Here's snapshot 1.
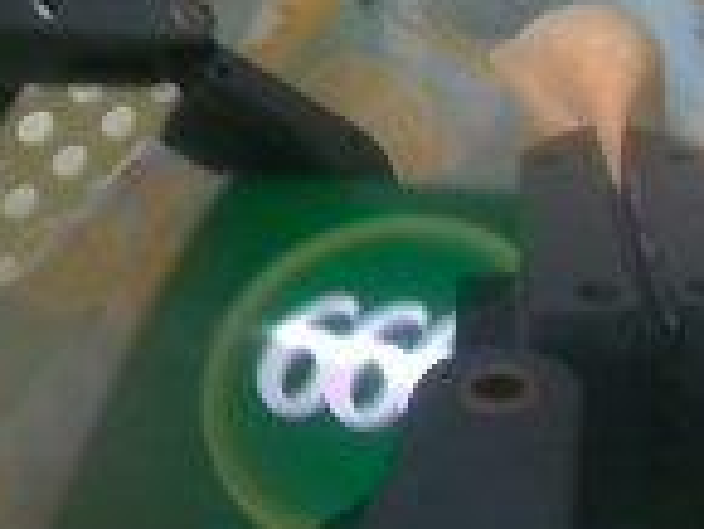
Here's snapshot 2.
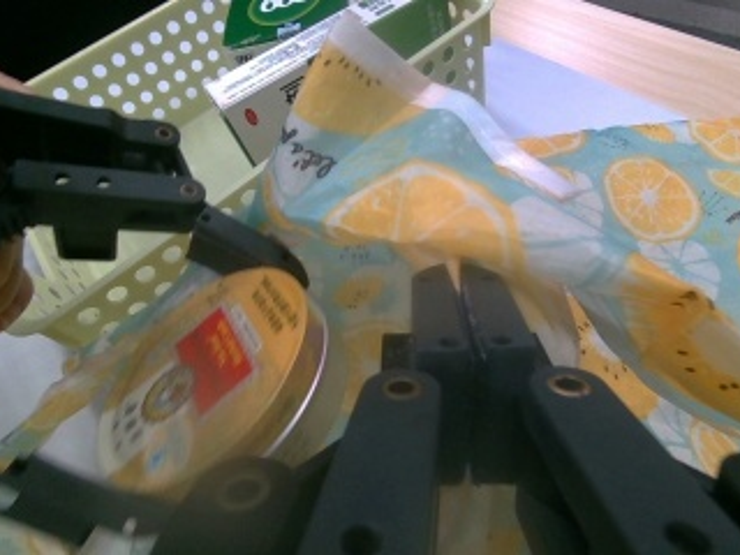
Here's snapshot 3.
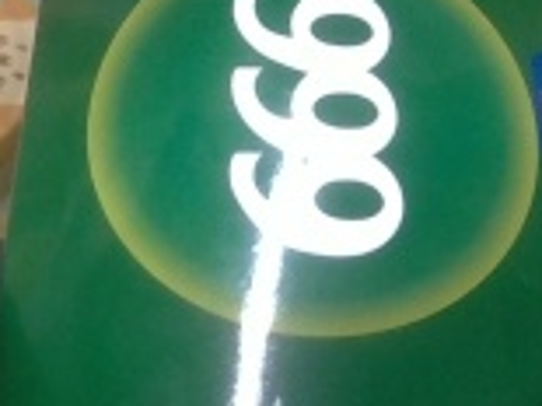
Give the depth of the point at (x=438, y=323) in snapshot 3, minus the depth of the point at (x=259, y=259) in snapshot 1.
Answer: -0.109 m
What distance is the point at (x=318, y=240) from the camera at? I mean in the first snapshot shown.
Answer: 0.178 m
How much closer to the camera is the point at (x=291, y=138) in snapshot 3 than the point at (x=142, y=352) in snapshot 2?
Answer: 0.079 m
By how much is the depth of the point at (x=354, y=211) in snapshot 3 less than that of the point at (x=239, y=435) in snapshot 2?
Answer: 0.040 m
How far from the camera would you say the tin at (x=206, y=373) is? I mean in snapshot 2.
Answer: 0.137 m
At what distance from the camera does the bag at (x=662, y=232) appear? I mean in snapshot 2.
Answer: 0.234 m
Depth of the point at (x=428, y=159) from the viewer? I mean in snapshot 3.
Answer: 0.079 m
